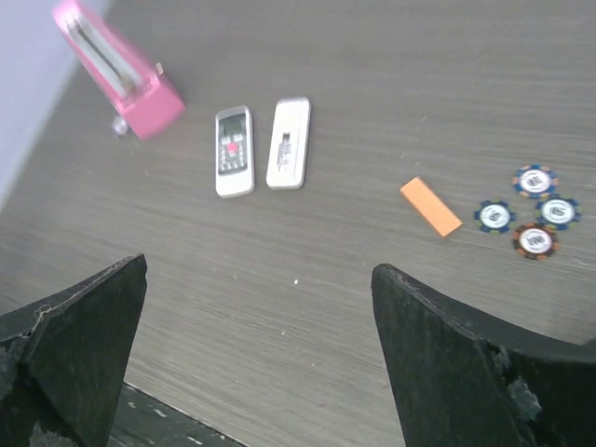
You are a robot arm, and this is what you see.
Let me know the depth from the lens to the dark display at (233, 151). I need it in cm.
56.7 cm
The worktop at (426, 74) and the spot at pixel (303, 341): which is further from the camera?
the worktop at (426, 74)
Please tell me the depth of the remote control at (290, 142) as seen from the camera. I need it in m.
0.541 m
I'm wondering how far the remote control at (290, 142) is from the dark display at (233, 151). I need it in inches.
3.4 in
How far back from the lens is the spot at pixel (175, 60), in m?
0.688 m
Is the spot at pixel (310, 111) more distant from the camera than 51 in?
no
